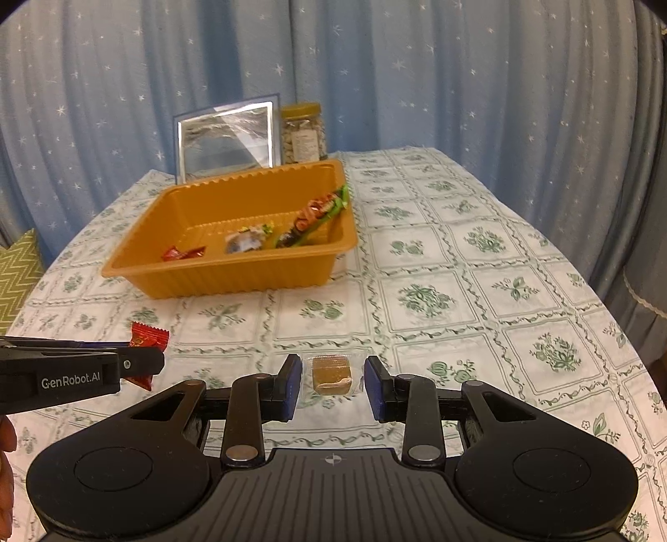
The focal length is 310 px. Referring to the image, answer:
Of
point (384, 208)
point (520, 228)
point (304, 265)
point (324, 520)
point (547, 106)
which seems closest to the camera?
point (324, 520)

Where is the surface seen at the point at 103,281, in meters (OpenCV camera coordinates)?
(-0.332, -0.010, 0.363)

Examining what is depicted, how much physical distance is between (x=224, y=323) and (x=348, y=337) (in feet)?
0.395

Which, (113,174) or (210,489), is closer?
(210,489)

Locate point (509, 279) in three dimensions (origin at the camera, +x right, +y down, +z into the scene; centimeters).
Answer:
(18.9, -0.9, 29.6)

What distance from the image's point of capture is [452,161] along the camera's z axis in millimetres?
593

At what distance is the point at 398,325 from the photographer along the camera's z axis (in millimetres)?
267

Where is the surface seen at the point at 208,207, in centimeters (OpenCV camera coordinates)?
(-18.4, -12.0, 42.6)

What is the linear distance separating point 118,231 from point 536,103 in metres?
1.023

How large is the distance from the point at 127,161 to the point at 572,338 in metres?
1.028

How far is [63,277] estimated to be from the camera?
1.250ft

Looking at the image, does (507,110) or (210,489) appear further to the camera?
(507,110)

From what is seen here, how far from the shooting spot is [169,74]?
0.569 metres

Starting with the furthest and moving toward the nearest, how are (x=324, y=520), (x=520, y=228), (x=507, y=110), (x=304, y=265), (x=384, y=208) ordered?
(x=507, y=110)
(x=384, y=208)
(x=520, y=228)
(x=304, y=265)
(x=324, y=520)

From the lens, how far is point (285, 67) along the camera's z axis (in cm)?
57.7

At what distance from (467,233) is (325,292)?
0.639 feet

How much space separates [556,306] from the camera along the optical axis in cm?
25.7

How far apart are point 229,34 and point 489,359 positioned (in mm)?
869

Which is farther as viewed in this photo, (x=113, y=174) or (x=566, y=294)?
(x=113, y=174)

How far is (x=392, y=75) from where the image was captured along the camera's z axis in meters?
0.609

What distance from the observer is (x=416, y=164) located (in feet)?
1.883

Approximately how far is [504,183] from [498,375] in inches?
31.96

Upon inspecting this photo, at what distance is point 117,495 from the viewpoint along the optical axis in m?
0.036
